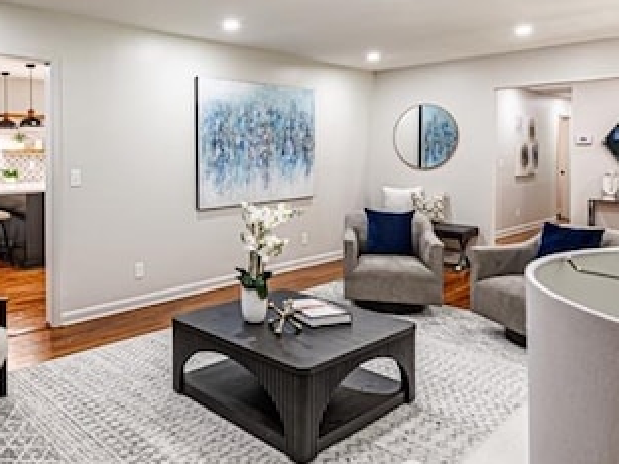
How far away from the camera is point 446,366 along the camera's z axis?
3785 millimetres

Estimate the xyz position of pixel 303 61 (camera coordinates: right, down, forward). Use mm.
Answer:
(-91, -1943, 6289)

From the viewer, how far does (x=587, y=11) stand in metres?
4.63

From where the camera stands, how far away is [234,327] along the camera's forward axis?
299 cm

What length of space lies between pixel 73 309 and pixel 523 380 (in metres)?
3.11

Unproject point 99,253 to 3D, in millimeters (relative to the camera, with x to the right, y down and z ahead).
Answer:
(-1720, 177, 4384)

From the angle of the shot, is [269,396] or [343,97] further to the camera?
[343,97]

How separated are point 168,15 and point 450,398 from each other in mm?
3254

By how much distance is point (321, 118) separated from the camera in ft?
21.9

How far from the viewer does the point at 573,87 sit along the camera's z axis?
742cm

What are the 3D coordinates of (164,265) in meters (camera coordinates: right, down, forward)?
(-1.33, 0.30, 4.98)

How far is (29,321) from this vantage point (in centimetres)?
417

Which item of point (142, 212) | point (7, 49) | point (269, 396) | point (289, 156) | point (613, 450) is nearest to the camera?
point (613, 450)

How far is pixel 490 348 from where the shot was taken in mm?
4146

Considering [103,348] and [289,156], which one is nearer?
[103,348]

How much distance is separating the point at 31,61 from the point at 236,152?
2.26 metres

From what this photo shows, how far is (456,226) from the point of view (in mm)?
6693

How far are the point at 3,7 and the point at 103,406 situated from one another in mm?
2789

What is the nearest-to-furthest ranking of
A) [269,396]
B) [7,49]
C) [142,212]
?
[269,396], [7,49], [142,212]

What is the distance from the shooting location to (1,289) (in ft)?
16.5

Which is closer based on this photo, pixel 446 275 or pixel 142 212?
pixel 142 212

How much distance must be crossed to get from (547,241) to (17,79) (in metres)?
6.65

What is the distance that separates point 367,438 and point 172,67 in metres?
3.45
